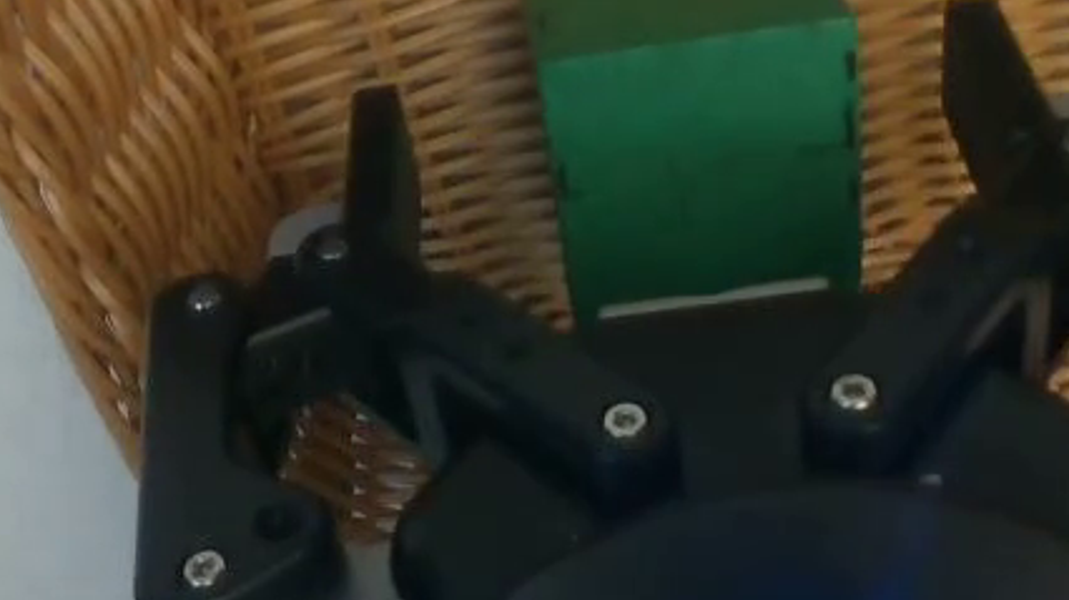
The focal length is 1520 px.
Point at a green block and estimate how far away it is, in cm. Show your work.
Position in the image: (698, 51)
Opposite edges: (550, 141), (856, 95)
Size in the image = √((856 − 550)² + (141 − 95)²) = 309 px
Real size ≈ 4.8 cm
Distance = focal length × real size ÷ size in the image = 1520 × 4.8 ÷ 309 = 23.6 cm
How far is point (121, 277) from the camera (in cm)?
26.5
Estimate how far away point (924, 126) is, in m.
0.301
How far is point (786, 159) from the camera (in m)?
0.244
